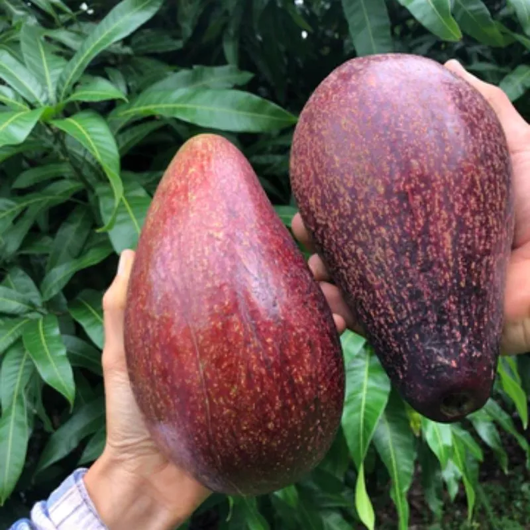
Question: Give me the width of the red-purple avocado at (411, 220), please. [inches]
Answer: Roughly 4 in.

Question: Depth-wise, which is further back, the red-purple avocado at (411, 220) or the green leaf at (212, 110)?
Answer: It's the green leaf.

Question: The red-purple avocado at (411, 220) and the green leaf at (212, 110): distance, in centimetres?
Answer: They're about 22 cm apart.

